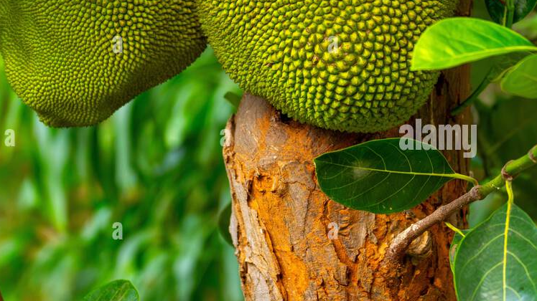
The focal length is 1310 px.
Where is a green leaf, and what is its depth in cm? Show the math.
Position in the image: (383, 175)
Opposite edges: (316, 178), (453, 172)
Apparent size = √((453 − 316)² + (178 − 172)²) = 137 px
Real size ≈ 11.4 cm
Depth = focal length × real size / apparent size = 1310 × 11.4 / 137 = 109.0 cm
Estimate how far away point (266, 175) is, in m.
1.212
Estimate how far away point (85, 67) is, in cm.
126.8
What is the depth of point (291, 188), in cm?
119.9
